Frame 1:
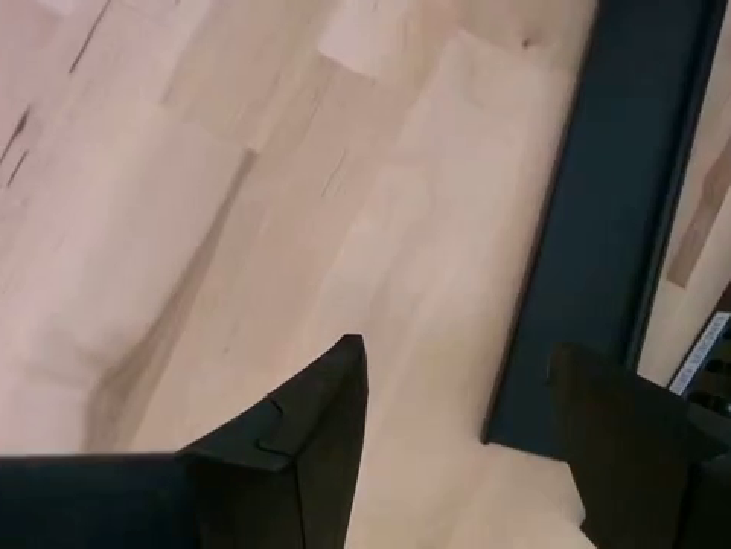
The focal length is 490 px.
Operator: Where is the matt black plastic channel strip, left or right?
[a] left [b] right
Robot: b
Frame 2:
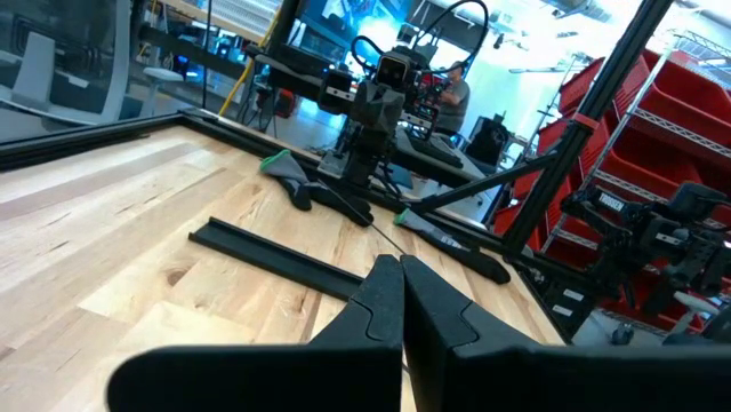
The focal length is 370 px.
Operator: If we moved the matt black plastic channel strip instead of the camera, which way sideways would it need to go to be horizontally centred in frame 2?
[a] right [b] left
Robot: a
